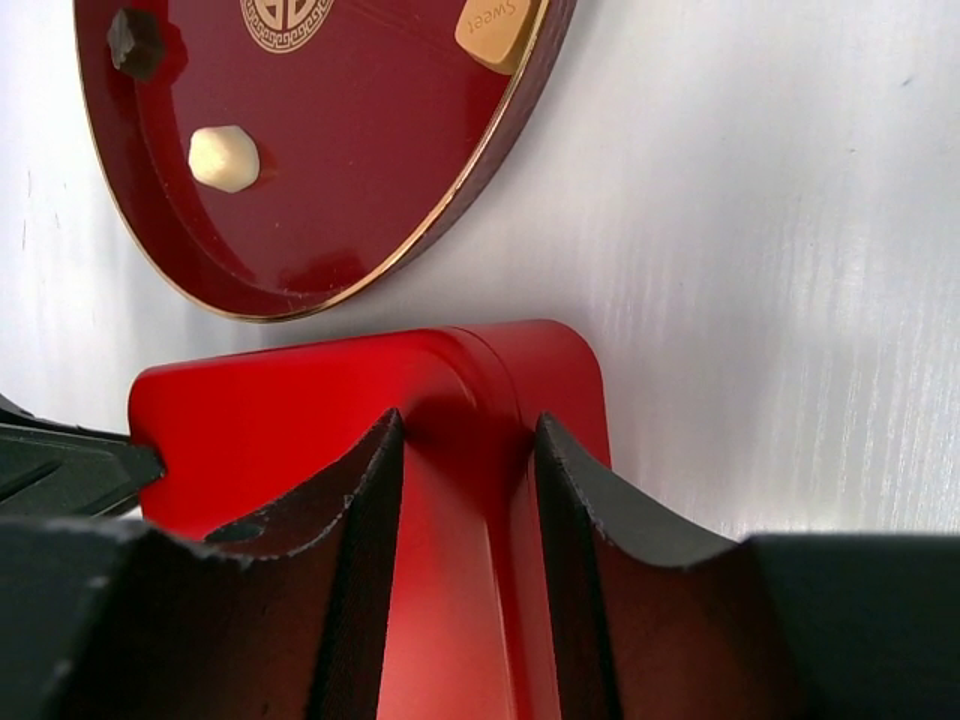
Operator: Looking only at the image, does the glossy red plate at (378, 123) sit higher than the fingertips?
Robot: Yes.
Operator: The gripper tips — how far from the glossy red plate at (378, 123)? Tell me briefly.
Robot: 13.8 centimeters.
